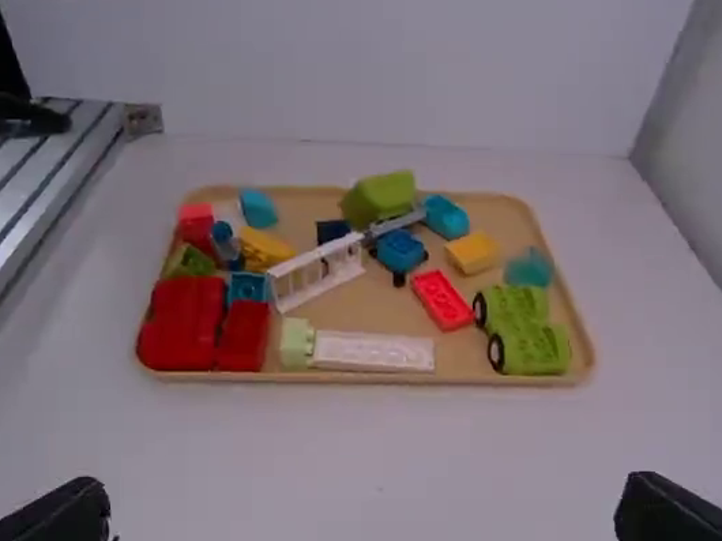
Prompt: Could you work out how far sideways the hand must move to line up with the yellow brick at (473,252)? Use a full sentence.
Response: Lining my fingers up with the yellow brick at (473,252) takes a sideways move of 10.4 cm to the right.

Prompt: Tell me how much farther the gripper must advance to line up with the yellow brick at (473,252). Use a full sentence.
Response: The forward distance from the fingertips along the gripper's axis to the yellow brick at (473,252) is 41.7 cm.

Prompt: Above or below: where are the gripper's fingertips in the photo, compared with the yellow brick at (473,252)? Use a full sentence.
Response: In the photo, the gripper's fingertips are below the yellow brick at (473,252).

